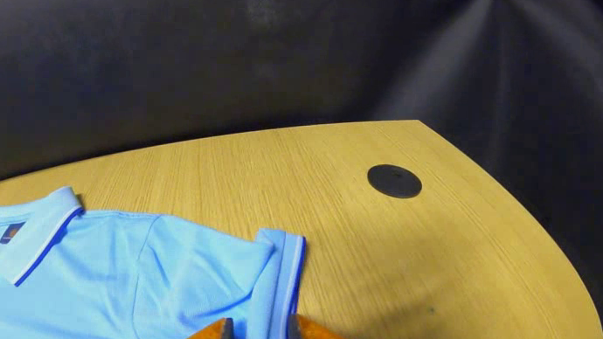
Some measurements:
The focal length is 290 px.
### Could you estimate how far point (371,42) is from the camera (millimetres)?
336

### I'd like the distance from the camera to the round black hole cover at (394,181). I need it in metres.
0.259

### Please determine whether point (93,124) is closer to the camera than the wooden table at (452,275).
no

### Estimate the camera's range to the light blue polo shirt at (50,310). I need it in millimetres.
105

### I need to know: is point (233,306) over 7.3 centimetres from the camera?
yes

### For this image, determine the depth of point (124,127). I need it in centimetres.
28.4

